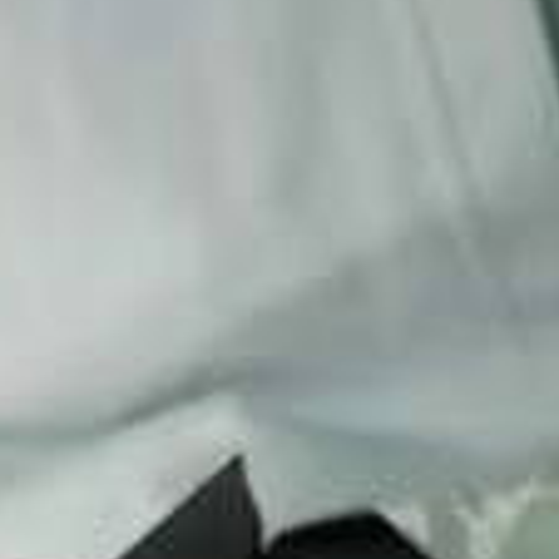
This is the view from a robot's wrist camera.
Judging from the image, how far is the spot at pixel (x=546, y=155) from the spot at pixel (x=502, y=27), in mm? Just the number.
19

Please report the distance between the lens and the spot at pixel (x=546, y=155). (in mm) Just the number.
150

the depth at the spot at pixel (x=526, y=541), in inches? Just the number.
7.8

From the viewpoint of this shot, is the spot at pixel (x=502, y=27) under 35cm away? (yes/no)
Yes

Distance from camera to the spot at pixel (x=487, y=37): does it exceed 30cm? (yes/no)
No

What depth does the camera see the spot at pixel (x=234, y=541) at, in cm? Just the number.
15.4

